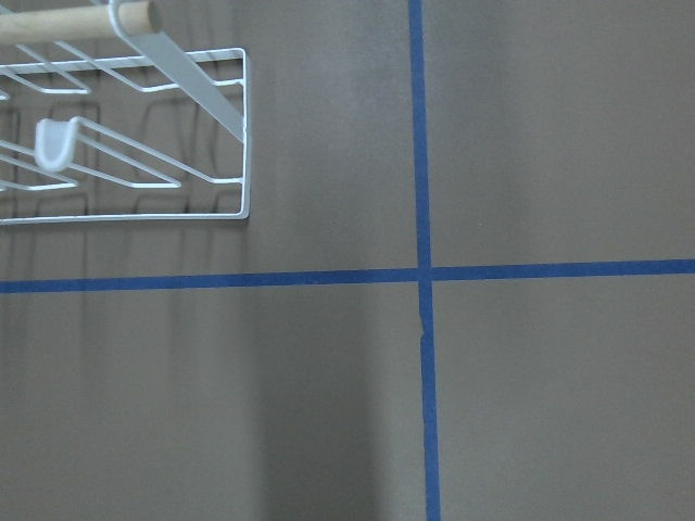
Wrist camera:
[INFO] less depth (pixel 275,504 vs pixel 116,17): pixel 116,17
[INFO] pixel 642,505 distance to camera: 13.3 inches
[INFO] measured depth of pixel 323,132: 15.2 inches
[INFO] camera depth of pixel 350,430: 14.4 inches
